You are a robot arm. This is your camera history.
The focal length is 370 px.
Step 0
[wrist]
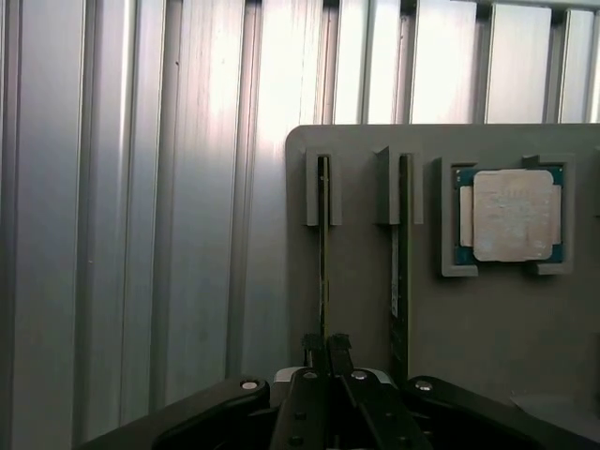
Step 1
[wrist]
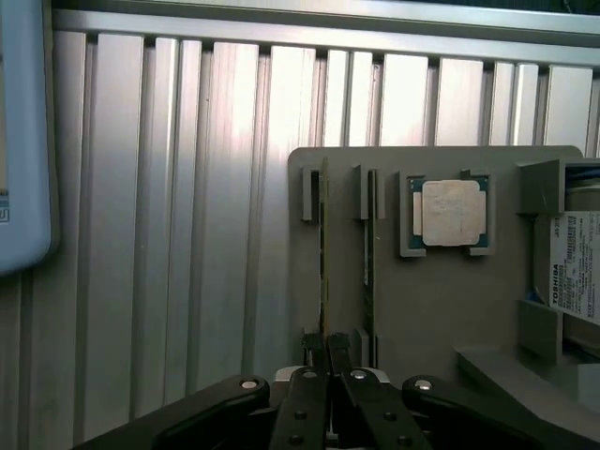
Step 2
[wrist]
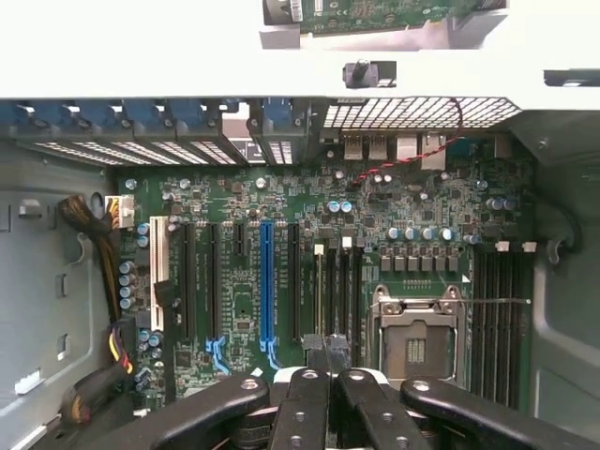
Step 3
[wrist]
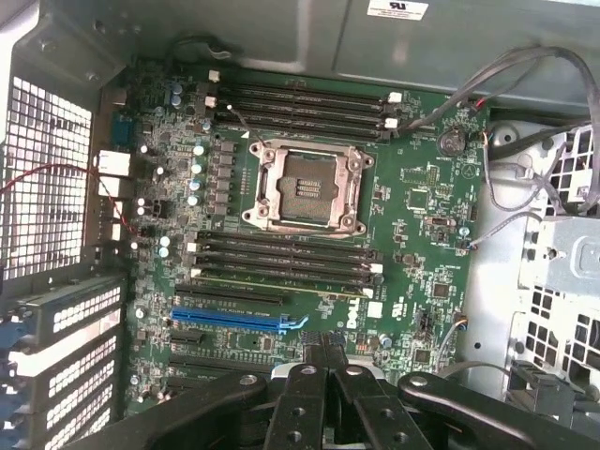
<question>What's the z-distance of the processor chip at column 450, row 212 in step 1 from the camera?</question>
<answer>24.2 centimetres</answer>
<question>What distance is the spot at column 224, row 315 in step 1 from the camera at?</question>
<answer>26.2 centimetres</answer>
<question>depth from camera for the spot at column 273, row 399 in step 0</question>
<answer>10.2 centimetres</answer>
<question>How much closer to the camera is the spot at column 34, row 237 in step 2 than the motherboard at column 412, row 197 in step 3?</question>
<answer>10.5 centimetres</answer>
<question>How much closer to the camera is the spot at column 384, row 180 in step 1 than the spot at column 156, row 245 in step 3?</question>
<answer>5.7 centimetres</answer>
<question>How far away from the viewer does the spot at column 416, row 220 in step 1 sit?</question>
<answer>24.3 centimetres</answer>
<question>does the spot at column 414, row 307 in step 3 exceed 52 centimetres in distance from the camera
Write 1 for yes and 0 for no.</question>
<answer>0</answer>
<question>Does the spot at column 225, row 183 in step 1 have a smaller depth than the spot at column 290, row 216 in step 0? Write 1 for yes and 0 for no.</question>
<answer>0</answer>
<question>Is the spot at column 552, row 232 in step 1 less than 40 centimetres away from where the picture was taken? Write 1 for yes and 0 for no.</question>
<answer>1</answer>
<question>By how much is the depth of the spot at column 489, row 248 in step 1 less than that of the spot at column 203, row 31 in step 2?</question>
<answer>4.6 centimetres</answer>
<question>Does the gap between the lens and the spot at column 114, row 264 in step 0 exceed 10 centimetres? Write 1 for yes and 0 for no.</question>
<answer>1</answer>
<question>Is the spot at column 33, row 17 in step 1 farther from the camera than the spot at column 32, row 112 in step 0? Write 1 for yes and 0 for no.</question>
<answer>1</answer>
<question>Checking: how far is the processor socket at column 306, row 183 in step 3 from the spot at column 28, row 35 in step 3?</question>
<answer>19.6 centimetres</answer>
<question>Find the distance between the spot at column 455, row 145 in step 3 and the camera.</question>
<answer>30.2 centimetres</answer>
